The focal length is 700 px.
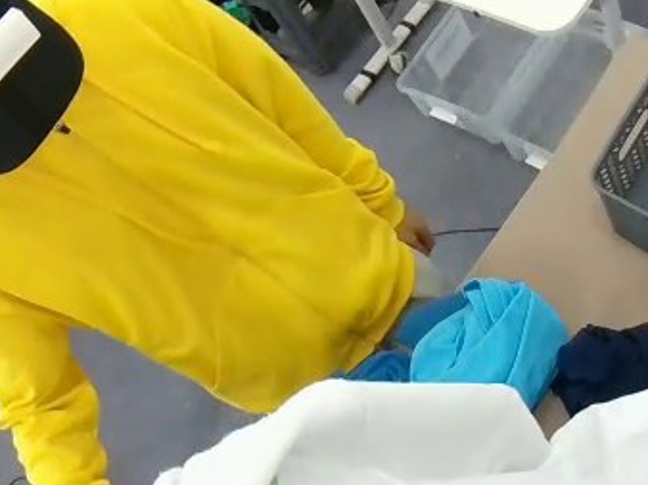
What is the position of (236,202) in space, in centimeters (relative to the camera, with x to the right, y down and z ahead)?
(-10.1, -4.8, 80.7)

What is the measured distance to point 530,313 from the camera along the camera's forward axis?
80.3cm

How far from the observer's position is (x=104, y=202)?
722 millimetres

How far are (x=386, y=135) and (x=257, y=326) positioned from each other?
4.962 ft

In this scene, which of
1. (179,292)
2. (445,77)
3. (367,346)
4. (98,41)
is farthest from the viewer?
(445,77)

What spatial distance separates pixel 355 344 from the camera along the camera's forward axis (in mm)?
1017

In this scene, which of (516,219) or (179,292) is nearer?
(179,292)

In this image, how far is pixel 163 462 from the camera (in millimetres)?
2137

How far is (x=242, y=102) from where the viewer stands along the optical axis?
78.4cm

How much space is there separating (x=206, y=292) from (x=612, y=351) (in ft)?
1.590

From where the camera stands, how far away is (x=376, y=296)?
0.983 m

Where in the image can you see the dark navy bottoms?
(618,367)

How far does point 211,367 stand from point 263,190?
25.9 centimetres

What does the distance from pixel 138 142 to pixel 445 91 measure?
1.670 meters

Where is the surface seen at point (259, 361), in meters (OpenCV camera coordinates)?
(-0.087, 0.162, 0.936)

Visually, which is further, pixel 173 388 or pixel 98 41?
pixel 173 388

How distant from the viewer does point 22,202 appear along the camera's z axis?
26.68 inches

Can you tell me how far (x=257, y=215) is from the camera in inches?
32.75
